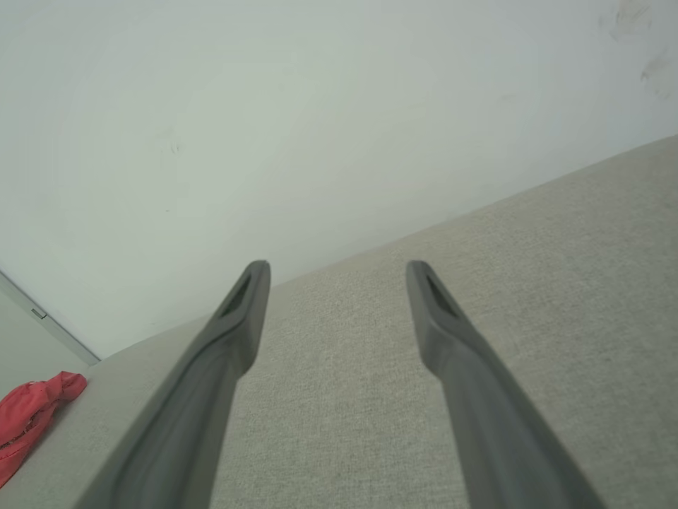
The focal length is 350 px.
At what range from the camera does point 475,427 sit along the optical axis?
6.3 cm

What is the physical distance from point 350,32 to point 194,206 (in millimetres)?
429

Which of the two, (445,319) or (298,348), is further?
(298,348)

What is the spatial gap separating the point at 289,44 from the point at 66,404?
2.263ft

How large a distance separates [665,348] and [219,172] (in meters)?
0.651

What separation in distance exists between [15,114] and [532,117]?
0.948 m

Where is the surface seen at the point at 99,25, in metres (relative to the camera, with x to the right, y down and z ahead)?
(-0.397, -0.379, 0.542)

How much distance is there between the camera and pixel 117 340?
36.81 inches

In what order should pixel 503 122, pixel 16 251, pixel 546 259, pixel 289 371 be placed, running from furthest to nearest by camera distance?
1. pixel 16 251
2. pixel 503 122
3. pixel 289 371
4. pixel 546 259

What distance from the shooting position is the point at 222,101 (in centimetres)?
58.3

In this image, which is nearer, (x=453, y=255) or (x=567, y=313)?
(x=567, y=313)

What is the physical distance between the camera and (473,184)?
0.606 meters

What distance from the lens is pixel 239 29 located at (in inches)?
20.66

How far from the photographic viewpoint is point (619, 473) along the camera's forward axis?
16.5cm

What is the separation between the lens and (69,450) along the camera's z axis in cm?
41.5

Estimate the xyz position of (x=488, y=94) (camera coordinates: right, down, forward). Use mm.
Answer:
(233, -250, 533)

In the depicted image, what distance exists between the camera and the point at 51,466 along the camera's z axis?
15.92 inches

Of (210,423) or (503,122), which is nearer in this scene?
(210,423)

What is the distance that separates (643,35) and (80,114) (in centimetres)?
93.7

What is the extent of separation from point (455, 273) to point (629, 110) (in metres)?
0.451

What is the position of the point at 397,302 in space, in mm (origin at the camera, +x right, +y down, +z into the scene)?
(57, 48, 343)

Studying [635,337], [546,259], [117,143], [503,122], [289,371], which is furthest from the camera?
[117,143]

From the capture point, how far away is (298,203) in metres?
0.661
